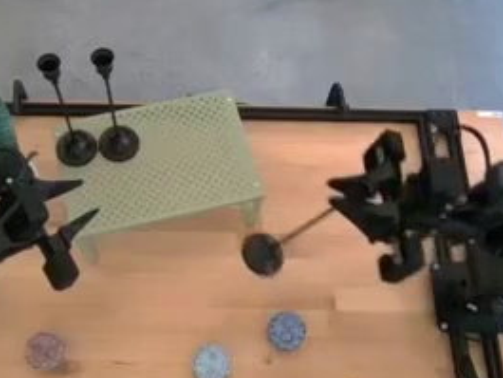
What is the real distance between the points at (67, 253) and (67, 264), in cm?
1.5
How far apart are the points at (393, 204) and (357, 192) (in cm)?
5.8
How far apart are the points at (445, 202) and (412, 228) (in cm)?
7.3
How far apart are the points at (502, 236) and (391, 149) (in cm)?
16.6
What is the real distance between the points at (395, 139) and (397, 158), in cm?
2.3
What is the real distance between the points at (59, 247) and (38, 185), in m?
0.09
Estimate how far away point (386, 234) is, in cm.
69.9
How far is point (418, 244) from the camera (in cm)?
66.7
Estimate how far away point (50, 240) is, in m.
0.76
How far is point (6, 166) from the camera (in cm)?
76.6
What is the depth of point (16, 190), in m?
0.70
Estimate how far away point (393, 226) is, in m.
0.68
